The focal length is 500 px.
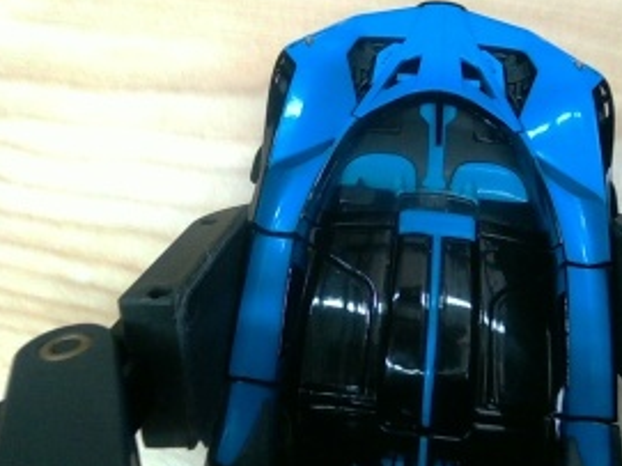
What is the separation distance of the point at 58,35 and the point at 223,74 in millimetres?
53

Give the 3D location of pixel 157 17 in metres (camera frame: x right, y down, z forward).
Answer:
(-0.044, -0.063, 0.149)

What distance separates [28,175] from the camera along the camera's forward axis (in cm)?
13.8

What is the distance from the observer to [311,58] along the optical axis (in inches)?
3.56

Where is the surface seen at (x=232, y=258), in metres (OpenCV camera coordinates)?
(-0.012, 0.004, 0.082)

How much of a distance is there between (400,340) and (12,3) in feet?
0.514

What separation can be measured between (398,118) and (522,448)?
0.058m

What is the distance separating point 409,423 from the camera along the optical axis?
0.246 ft

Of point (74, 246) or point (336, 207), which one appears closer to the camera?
point (336, 207)

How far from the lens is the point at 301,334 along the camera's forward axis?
82 millimetres

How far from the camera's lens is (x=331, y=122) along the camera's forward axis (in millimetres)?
87

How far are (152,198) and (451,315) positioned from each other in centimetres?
8.4

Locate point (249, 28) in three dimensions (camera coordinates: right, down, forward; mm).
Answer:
(-17, -58, 142)

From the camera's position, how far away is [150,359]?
2.73 inches

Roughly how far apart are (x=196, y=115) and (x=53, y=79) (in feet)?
0.145

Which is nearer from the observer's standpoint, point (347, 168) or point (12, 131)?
point (347, 168)

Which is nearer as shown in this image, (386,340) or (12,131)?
(386,340)

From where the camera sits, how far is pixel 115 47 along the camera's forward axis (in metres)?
0.147

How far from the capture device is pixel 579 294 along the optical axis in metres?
0.075

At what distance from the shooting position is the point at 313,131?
8.7 centimetres
